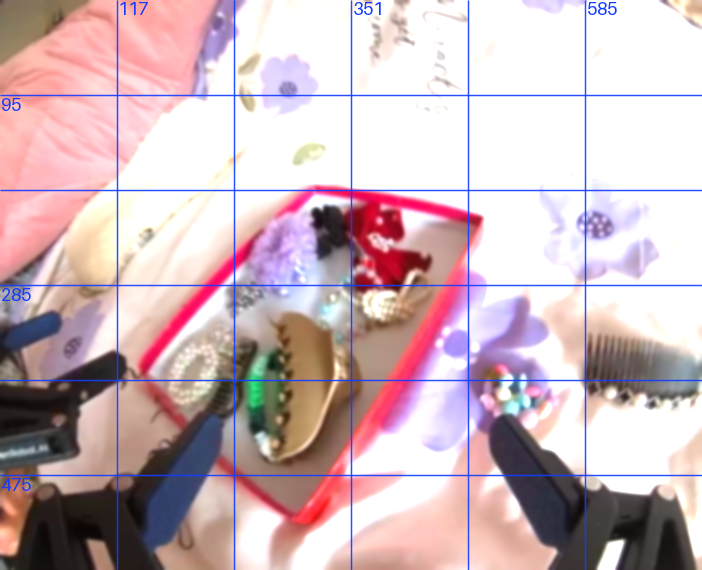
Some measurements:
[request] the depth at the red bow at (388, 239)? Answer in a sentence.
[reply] In this image, the depth of the red bow at (388, 239) is roughly 0.305 m.
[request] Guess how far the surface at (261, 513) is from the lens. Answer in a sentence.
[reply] In camera coordinates, the surface at (261, 513) has a depth of 0.153 m.
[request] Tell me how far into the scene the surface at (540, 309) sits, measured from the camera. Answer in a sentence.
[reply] From the lens, the surface at (540, 309) is about 0.241 m away.
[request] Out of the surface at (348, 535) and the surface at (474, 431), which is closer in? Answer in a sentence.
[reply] From the camera's viewpoint, the closer of the surface at (348, 535) and the surface at (474, 431) is the surface at (348, 535).
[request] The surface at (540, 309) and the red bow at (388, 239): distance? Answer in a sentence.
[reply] Measured point to point, the surface at (540, 309) and the red bow at (388, 239) are 0.154 m apart.
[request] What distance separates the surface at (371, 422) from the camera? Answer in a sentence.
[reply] From the look of it, the surface at (371, 422) is 0.178 m from the camera.
